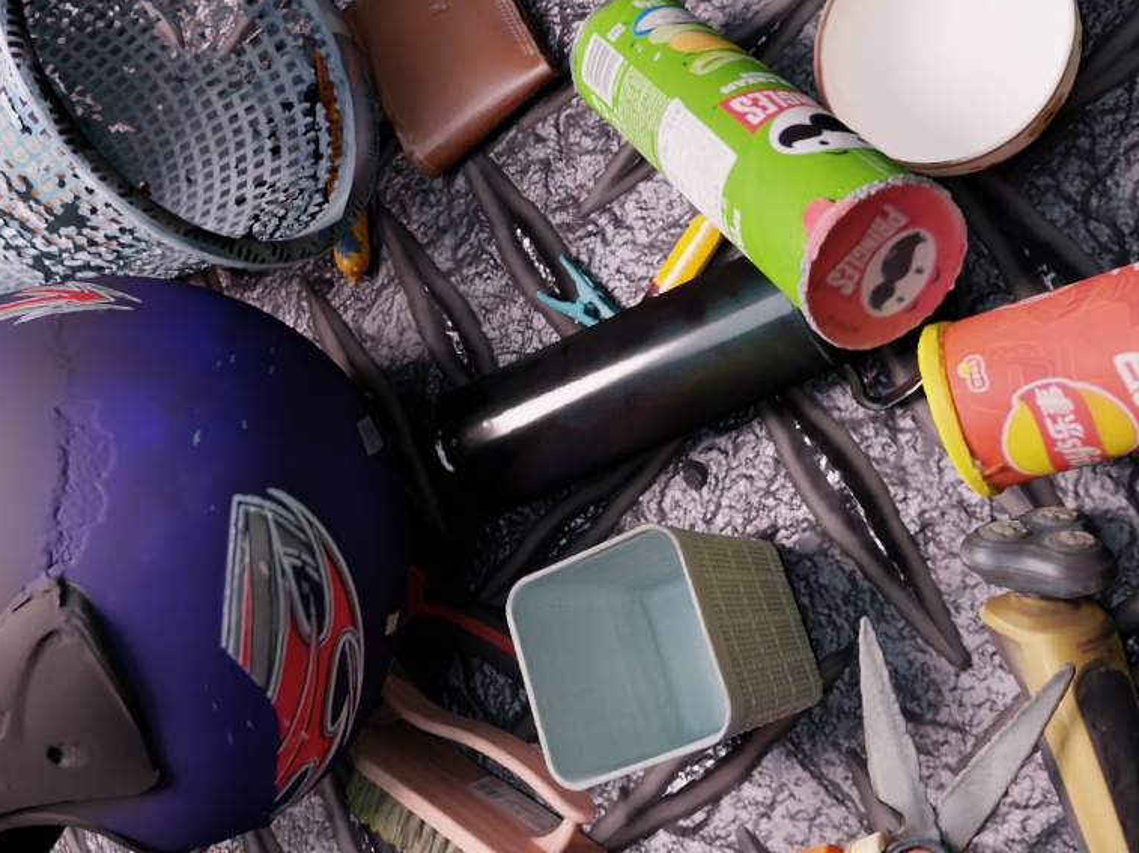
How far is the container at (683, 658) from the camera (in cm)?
60.4
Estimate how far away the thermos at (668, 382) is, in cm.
64.4
